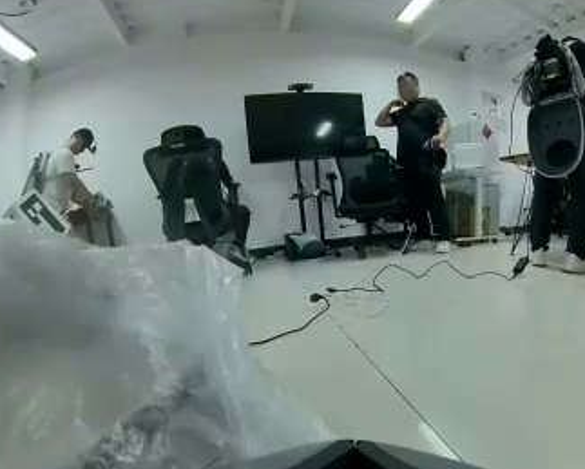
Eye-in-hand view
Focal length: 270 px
Which of these two is further from the camera: the dark screen at (305, 127), the surface at (513, 372)?
Answer: The dark screen at (305, 127) is the more distant one.
What's the straight distance from the dark screen at (305, 127) over to the surface at (169, 114)? (in m)
Answer: Close to 1.51 m.
distance from the surface at (471, 332) to the surface at (343, 120)? (in m)
Answer: 2.71 m
The surface at (169, 114) nearer to the lens than the surface at (355, 254)? (Y/N)
Answer: N
Is the camera more than 1 m away from the surface at (343, 120)? (Y/N)
Answer: Y
Depth reading at the surface at (321, 247)? (in m)
Answer: Depth: 2.68 m.
What's the distance to the surface at (471, 332) from the camera position? (in m)
Answer: Depth: 0.60 m.
